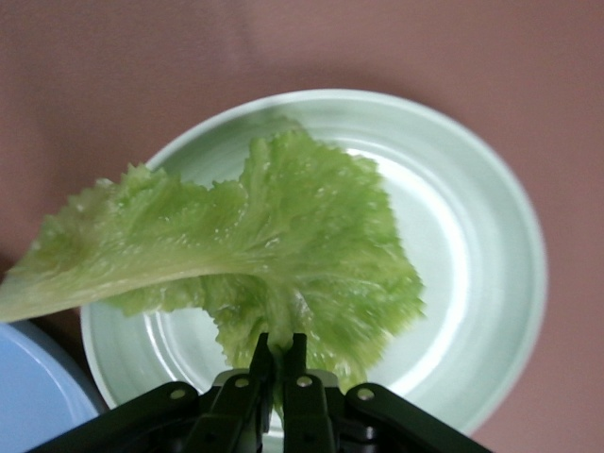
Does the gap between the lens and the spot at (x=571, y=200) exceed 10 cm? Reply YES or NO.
YES
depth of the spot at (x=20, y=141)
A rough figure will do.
15 cm
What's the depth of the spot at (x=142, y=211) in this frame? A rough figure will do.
12 cm
